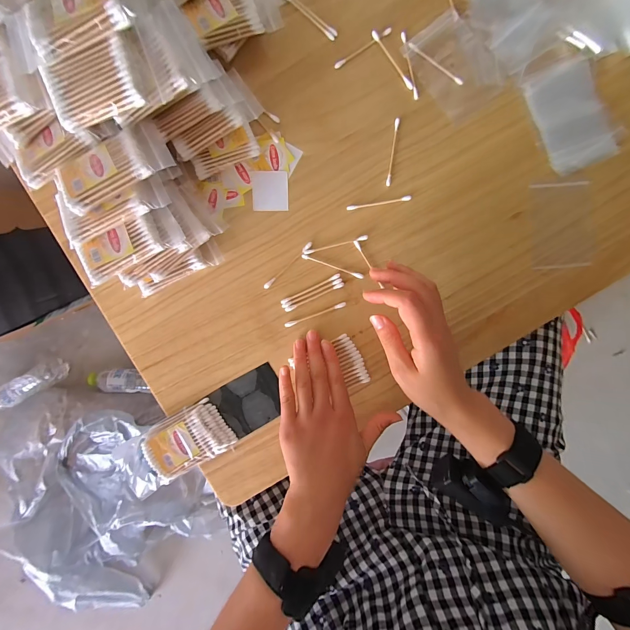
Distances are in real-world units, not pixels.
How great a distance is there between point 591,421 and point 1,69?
1.454m

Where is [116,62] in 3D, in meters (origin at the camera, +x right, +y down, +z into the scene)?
(-0.154, -0.195, 0.240)

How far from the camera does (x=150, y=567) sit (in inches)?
35.28

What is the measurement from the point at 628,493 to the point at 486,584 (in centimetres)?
101.9

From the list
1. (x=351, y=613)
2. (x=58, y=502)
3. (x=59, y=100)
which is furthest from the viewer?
(x=58, y=502)

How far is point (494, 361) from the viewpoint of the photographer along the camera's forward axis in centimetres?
39.7

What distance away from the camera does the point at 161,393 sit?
350 millimetres

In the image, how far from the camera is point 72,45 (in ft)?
0.746

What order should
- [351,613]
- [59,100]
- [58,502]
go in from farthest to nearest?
1. [58,502]
2. [351,613]
3. [59,100]

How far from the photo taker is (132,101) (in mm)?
249

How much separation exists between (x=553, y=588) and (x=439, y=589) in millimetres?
108

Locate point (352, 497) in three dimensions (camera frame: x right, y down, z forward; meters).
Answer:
(0.045, 0.220, 0.374)

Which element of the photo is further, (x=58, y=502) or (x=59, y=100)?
(x=58, y=502)

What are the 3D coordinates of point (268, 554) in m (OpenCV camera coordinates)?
(-0.040, 0.204, 0.265)

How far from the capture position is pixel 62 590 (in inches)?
30.85

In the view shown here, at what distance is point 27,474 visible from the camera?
0.788 m

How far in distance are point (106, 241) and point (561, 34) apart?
514 mm

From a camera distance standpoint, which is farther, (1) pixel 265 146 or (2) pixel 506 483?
(1) pixel 265 146

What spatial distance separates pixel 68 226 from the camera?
0.263m

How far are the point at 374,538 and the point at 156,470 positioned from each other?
9.95 inches

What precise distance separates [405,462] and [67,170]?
1.501 ft

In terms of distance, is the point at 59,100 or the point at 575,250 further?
the point at 575,250

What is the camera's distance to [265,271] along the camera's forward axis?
1.124 feet
